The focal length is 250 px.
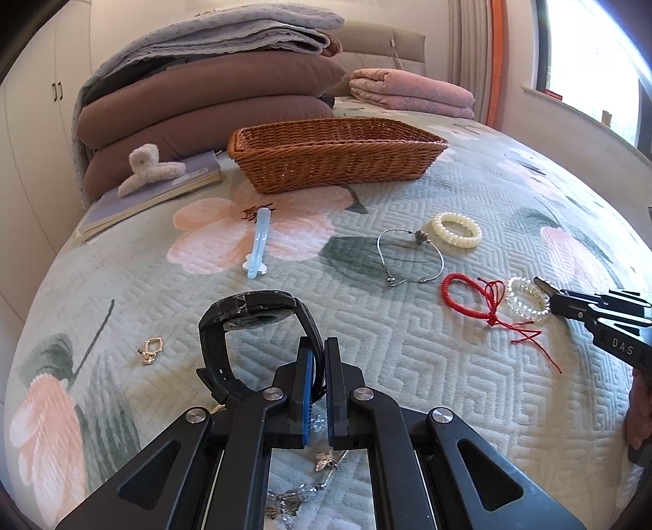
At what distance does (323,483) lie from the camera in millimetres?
92

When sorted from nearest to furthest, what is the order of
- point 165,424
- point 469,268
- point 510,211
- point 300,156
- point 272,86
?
1. point 165,424
2. point 469,268
3. point 300,156
4. point 510,211
5. point 272,86

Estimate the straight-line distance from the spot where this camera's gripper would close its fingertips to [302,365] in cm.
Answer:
4.0

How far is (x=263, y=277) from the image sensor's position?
19.1cm

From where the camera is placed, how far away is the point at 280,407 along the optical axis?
69 mm

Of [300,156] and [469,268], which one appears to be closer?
[469,268]

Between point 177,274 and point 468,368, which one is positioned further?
point 177,274

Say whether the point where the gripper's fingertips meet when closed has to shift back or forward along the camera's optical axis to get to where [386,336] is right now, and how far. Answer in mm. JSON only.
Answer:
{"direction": "forward", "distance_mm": 19}

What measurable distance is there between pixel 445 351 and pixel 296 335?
95mm

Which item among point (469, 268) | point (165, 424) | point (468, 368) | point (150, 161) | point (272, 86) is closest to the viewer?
point (165, 424)

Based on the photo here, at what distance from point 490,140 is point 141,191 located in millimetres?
1087

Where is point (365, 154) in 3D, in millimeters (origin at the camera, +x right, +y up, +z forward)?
(52, 144, 264)

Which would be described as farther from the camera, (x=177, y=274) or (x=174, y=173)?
(x=174, y=173)

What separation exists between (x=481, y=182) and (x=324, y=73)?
0.41 metres

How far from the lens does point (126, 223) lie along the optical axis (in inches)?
10.85

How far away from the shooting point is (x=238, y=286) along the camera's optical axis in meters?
0.18

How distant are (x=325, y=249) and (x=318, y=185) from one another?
0.400 ft

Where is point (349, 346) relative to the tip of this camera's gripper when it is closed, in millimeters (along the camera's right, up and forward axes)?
(17, -6, 16)

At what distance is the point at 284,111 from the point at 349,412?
555mm

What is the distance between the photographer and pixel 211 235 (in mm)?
234

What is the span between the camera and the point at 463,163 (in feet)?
1.33

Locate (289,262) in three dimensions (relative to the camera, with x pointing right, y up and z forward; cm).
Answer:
(-2.5, 1.3, 20.1)

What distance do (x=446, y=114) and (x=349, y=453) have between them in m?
1.48

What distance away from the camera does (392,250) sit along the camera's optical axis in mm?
210

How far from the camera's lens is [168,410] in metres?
0.12

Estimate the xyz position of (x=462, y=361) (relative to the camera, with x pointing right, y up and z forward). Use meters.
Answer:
(0.088, -0.052, 0.133)

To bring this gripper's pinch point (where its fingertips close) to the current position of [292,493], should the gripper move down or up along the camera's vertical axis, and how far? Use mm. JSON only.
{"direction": "down", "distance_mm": 69}
